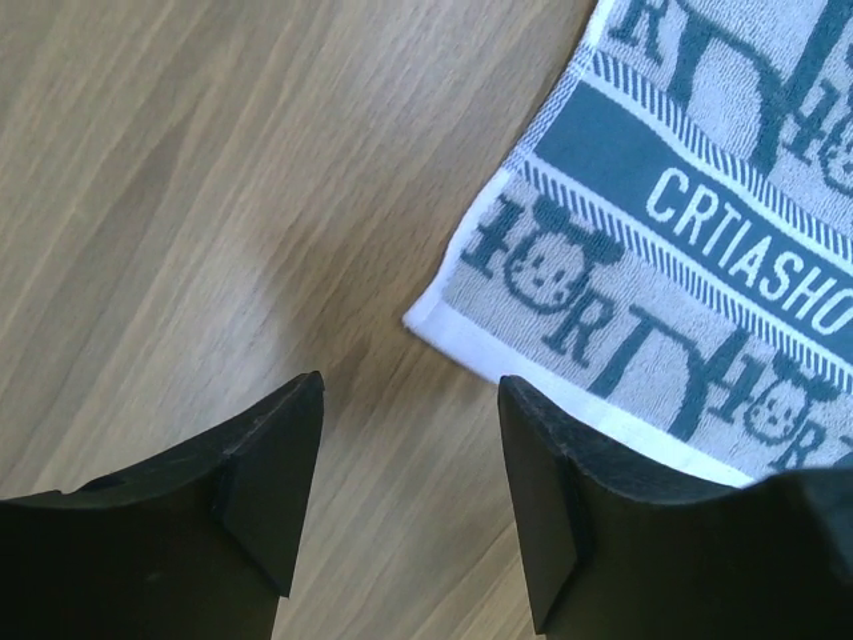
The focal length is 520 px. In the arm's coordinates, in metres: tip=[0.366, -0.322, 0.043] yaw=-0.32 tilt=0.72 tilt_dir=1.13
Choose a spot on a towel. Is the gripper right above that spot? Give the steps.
Towel: at (649, 263)
Going straight down, the gripper lands at: (405, 362)
Gap right in the image ≈ 0.083 m
Gap up in the image ≈ 0.032 m
Image right, in the arm's axes = (cos(yaw), sin(yaw)) = (cos(-0.32), sin(-0.32)) = (0.949, -0.315)
Image up, in the arm's axes = (-sin(yaw), cos(yaw)) = (0.315, 0.949)
Move = gap right × image right + gap up × image up = 0.083 × (0.949, -0.315) + 0.032 × (0.315, 0.949) = (0.089, 0.004) m
Target = tip + move = (0.366, -0.322) + (0.089, 0.004) = (0.455, -0.318) m
Distance to move = √(0.089² + 0.004²) = 0.089 m
Lined up (within 0.02 m)? 0.089 ≥ 0.02, so no
